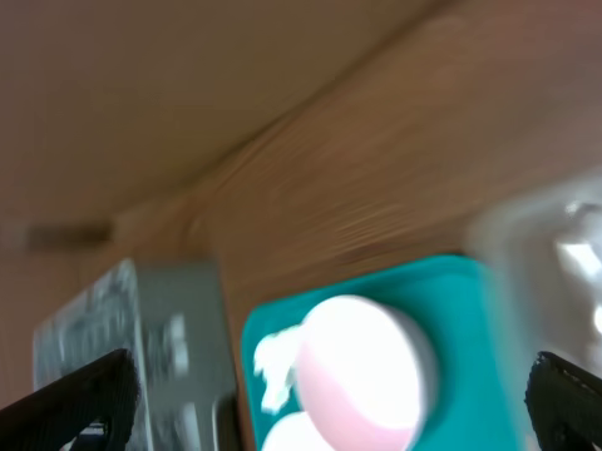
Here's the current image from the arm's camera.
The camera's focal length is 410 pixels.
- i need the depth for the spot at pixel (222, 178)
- 21 in
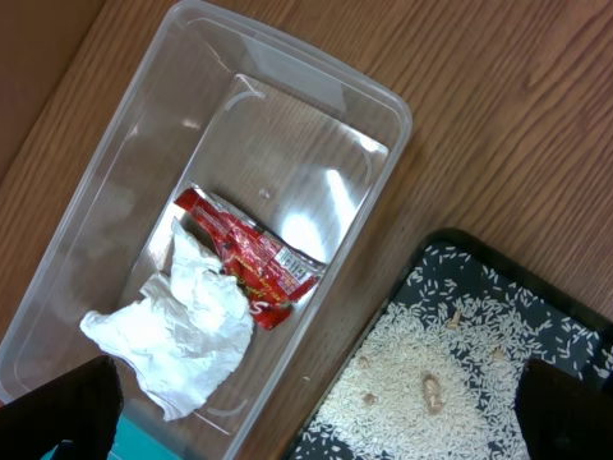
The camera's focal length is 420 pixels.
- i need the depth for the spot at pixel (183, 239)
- 14 in
